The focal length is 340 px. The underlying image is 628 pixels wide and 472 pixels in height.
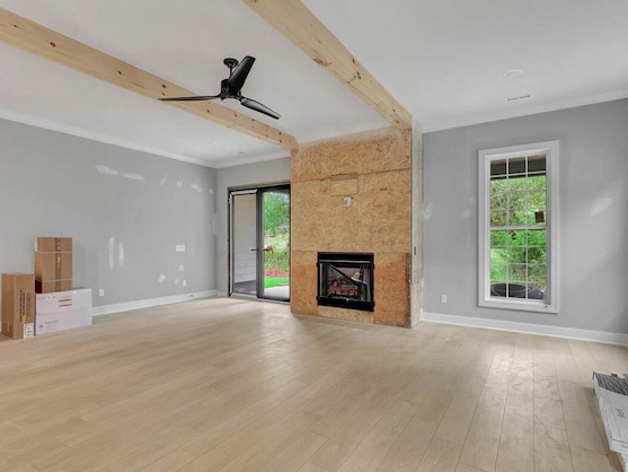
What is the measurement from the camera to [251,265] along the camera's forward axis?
742cm

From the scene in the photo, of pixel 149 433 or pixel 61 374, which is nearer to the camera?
pixel 149 433

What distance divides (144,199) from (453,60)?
18.2 ft

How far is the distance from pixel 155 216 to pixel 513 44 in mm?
6096

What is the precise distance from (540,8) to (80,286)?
261 inches

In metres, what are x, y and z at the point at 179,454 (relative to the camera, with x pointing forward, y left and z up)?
(1.91, 0.76, -1.24)

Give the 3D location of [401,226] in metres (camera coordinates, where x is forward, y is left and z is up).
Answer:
(4.89, -1.27, 0.14)

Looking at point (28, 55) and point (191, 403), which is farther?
point (28, 55)

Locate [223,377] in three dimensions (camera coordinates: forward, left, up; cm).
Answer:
(299, 80, -126)

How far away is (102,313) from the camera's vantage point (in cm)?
564

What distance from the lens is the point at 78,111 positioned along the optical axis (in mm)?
4561

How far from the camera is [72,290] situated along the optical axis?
4.79m

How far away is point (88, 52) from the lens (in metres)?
3.03

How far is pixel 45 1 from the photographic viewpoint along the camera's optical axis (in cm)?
247

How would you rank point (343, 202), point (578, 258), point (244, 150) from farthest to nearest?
point (244, 150) > point (343, 202) > point (578, 258)

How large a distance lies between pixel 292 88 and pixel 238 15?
4.44ft

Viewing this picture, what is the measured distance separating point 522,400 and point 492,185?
10.3 ft

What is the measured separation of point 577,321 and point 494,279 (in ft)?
3.39

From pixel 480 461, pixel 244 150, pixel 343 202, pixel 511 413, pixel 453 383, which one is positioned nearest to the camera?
pixel 480 461

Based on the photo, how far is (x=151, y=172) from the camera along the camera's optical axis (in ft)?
21.1

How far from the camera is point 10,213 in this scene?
4.64 metres

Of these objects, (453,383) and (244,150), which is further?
(244,150)

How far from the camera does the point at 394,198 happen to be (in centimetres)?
495
